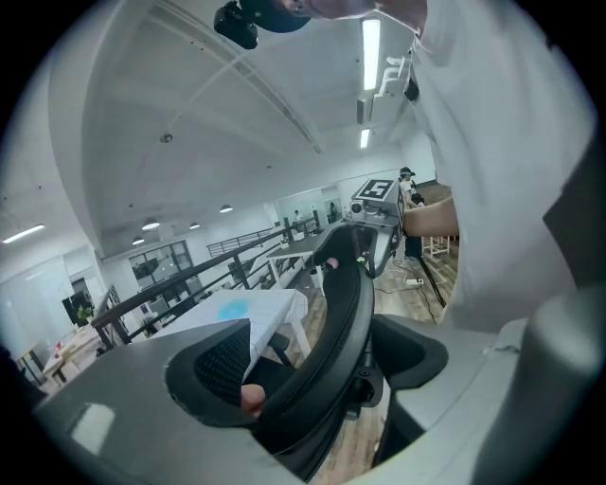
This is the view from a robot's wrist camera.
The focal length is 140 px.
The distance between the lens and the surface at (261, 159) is fifteen feet.
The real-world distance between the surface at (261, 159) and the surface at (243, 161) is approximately two feet.
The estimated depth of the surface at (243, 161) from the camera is fourteen feet.
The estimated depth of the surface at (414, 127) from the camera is nine feet.
